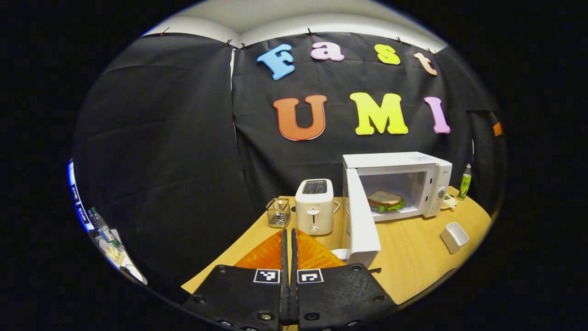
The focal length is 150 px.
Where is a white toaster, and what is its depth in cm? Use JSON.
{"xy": [313, 196], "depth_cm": 40.9}
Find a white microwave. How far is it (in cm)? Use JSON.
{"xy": [376, 174], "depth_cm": 36.9}
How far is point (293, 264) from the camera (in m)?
0.078
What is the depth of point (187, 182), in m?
0.566
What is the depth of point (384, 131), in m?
0.682
